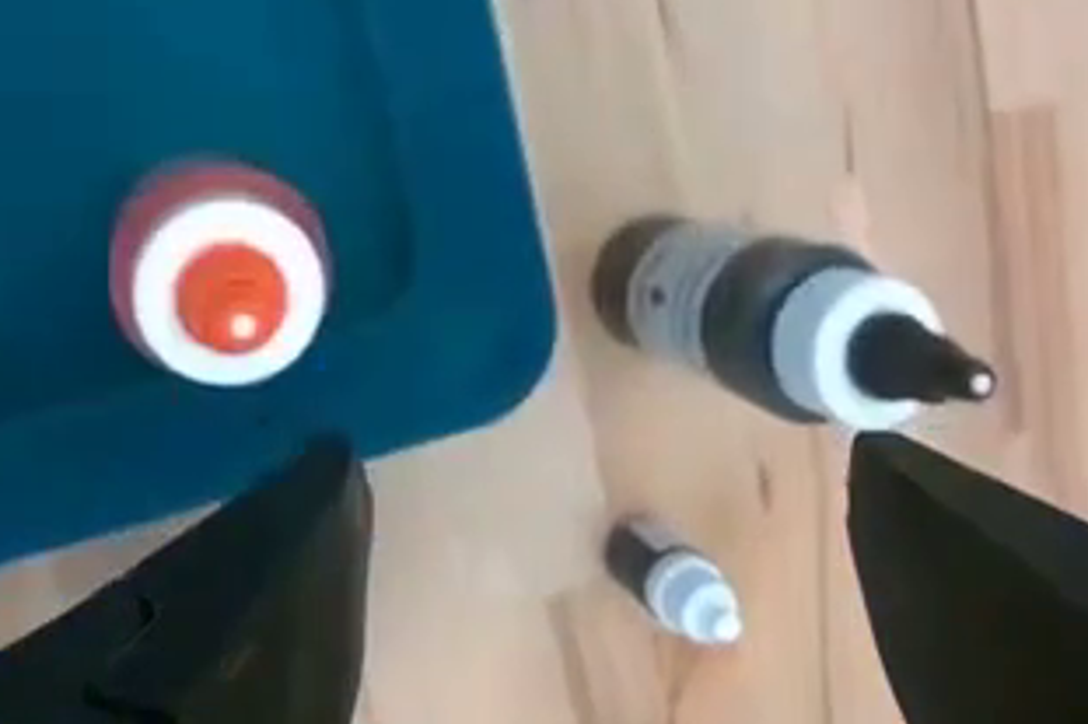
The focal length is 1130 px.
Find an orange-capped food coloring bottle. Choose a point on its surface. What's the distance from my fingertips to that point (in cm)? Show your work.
Where the fingertips would meet: at (615, 472), depth ≈ 10.9 cm
Orange-capped food coloring bottle: at (215, 236), depth ≈ 15.7 cm
Forward = object depth - fingertip depth = 15.7 - 10.9 = 4.8 cm
Right of the fingertips ≈ -5.1 cm
Down from the fingertips ≈ -2.5 cm
Distance = sqrt(forward^2 + right^2 + down^2) = sqrt(4.8^2 + (-5.1)^2 + (-2.5)^2) = 7.4 cm
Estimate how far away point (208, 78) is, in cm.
24.9
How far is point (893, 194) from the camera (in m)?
0.306
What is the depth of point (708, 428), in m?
0.298
